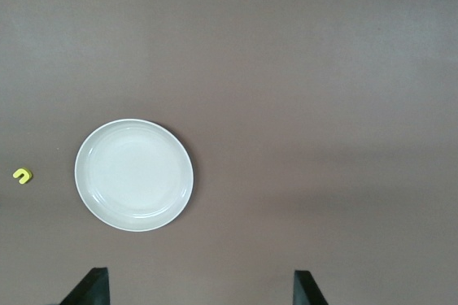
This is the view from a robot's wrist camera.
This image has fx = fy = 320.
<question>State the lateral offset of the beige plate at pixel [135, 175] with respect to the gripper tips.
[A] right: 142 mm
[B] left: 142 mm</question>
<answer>B</answer>
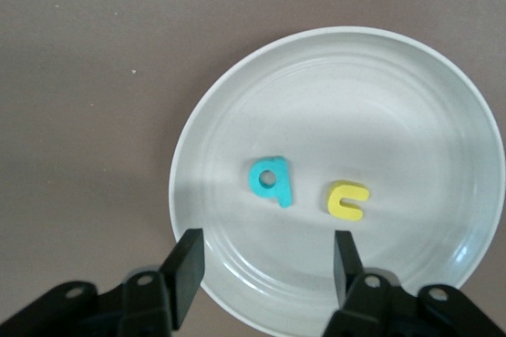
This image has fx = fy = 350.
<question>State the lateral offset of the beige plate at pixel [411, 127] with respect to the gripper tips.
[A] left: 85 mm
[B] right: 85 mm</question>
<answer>B</answer>
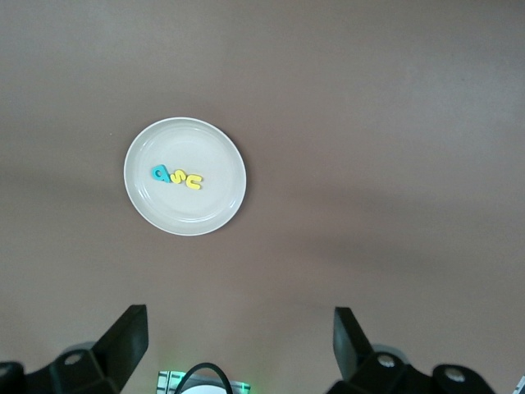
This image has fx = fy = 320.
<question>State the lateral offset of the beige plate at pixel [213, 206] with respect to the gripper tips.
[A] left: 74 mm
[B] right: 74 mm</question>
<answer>A</answer>
